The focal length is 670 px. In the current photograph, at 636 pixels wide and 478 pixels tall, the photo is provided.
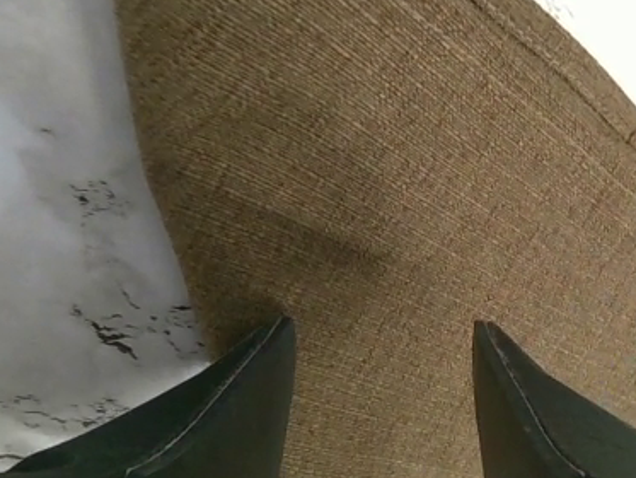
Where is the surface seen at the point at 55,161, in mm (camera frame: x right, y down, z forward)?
(-46, -14, 125)

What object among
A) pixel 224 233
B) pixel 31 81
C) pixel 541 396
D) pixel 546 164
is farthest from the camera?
pixel 546 164

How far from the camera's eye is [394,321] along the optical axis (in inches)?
6.61

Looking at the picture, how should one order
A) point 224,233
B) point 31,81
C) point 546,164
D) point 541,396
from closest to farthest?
point 541,396 → point 31,81 → point 224,233 → point 546,164

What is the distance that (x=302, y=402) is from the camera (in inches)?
6.50

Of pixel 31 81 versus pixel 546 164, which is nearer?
pixel 31 81

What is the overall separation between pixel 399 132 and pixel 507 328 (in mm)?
71

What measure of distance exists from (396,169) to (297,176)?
0.94 inches

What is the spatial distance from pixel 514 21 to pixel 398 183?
0.046 m

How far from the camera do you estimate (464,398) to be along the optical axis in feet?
0.619

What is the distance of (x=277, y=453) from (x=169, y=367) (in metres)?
0.032

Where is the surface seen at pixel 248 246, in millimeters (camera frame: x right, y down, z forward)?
(-14, 2, 144)

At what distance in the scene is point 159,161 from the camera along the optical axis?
13.1 cm

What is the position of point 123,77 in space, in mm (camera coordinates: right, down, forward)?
(-34, -28, 124)

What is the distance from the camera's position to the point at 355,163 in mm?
147

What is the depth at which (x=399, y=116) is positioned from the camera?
5.78 inches

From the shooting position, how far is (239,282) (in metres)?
0.146

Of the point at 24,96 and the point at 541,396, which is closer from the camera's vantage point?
the point at 541,396

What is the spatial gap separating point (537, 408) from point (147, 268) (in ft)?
0.270

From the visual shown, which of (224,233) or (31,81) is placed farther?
(224,233)

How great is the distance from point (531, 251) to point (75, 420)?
0.387ft

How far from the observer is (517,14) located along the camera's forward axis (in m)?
0.150

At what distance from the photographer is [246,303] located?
0.488 ft
